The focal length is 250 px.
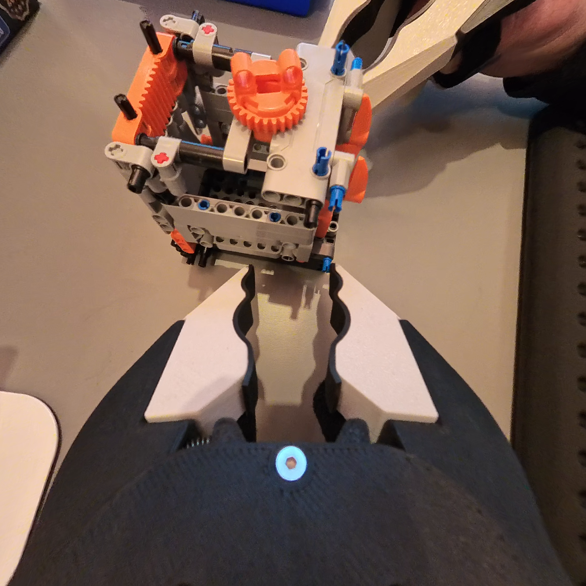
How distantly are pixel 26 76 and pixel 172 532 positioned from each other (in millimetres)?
339

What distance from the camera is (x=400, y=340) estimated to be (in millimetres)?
83

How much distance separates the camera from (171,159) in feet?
0.287

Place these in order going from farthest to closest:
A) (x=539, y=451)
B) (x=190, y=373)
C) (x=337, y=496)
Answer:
1. (x=539, y=451)
2. (x=190, y=373)
3. (x=337, y=496)

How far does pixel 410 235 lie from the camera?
7.70 inches

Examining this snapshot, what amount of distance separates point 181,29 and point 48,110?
18.2 centimetres

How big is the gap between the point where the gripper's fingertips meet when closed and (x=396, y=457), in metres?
0.115

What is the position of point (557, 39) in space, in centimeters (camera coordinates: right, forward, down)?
(16.8, 15.6, -16.1)

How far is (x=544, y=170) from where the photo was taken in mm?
203

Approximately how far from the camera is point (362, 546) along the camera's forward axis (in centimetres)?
3.9

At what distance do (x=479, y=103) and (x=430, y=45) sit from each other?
16.9cm

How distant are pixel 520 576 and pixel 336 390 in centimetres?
4.3

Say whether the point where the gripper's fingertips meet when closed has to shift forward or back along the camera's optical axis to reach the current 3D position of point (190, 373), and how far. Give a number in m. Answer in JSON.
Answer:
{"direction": "back", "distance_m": 0.079}

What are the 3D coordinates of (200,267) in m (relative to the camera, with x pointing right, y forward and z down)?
(-0.067, 0.178, -0.018)

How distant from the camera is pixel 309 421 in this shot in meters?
0.159

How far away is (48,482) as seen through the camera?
0.142m

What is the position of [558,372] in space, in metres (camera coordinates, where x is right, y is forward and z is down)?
(0.173, 0.160, 0.052)

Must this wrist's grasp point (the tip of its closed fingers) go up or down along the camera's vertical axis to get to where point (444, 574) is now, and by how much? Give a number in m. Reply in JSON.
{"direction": "down", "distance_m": 0.058}

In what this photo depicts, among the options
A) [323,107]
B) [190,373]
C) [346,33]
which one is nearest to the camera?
[190,373]

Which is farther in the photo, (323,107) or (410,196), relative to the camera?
(410,196)

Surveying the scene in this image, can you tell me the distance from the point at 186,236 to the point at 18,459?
0.160m

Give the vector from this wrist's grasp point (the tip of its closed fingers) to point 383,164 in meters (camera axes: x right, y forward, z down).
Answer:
(0.077, 0.057, -0.094)

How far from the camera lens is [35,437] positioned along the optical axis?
0.144 metres

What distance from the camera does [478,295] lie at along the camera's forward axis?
0.187 metres

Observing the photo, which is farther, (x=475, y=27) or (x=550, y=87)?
(x=550, y=87)

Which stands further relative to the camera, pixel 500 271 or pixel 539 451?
pixel 500 271

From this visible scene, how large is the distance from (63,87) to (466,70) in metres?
0.300
